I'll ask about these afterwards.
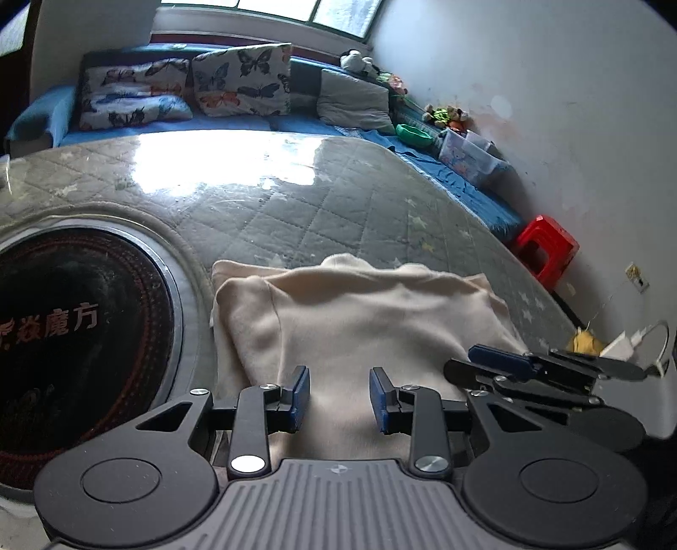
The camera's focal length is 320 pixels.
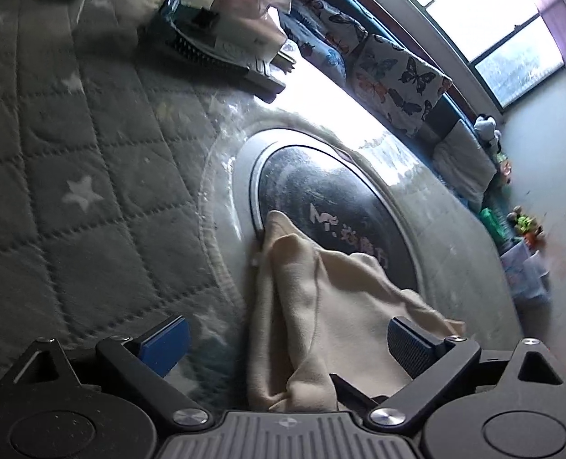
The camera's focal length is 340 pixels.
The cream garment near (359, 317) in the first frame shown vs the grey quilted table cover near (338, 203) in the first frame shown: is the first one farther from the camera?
nope

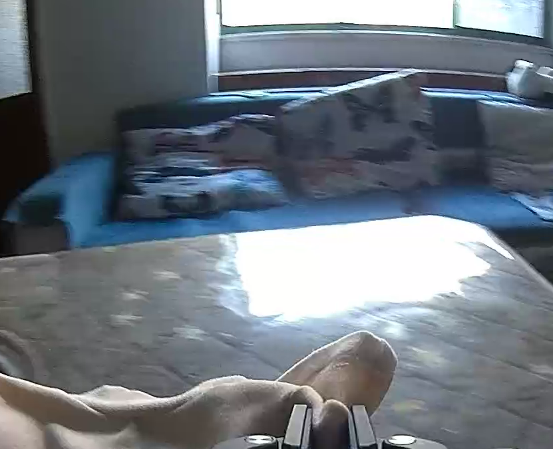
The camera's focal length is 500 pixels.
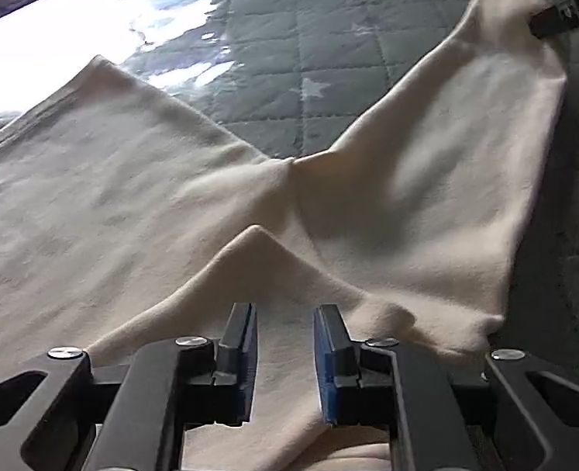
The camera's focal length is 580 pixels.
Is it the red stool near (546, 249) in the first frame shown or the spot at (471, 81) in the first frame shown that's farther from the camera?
spot at (471, 81) in the first frame shown

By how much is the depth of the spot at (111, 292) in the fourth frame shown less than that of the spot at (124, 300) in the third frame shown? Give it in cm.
23.7

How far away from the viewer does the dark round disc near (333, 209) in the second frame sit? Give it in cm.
33.9

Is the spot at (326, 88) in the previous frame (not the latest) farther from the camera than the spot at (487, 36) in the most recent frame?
yep

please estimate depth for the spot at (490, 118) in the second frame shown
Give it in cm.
222.2

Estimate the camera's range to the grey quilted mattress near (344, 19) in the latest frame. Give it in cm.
40.7

